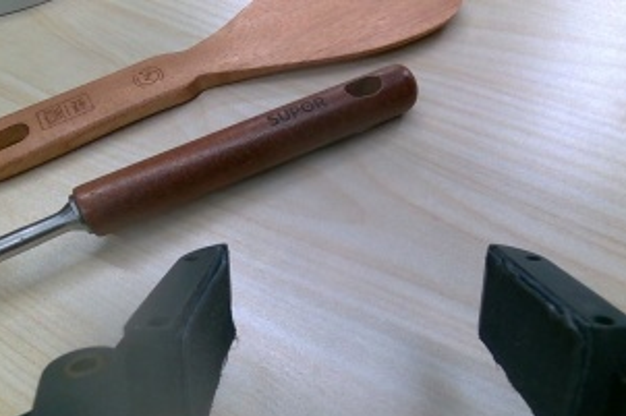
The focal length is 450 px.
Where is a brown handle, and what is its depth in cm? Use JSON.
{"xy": [276, 137], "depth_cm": 15.0}
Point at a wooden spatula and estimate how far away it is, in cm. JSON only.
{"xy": [285, 36], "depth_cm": 18.8}
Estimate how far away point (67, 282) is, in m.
0.142
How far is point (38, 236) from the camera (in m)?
0.136
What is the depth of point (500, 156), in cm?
16.3
